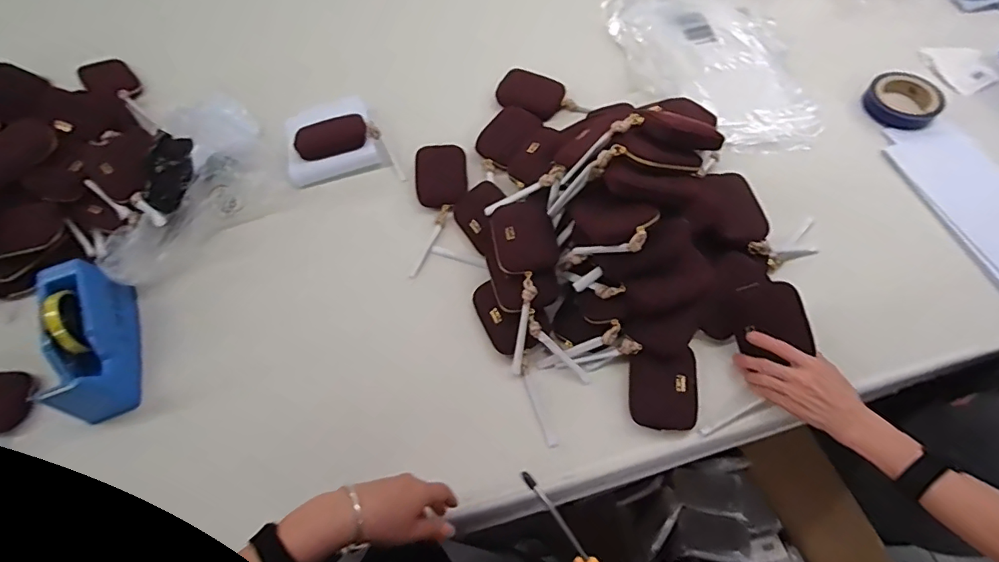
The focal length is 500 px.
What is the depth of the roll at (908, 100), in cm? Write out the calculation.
Edges: (861, 101), (946, 101)
True size ≈ 14.3 cm
Apparent size = 946 − 861 = 85 px
Depth = focal length × true size ÷ apparent size = 500 × 14.3 ÷ 85 = 84.1 cm
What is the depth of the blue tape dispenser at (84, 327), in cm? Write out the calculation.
Edges: (88, 262), (90, 424)
True size ≈ 21.5 cm
Apparent size = √((90 − 88)² + (424 − 262)²) = 162 px
Depth = focal length × true size ÷ apparent size = 500 × 21.5 ÷ 162 = 66.4 cm
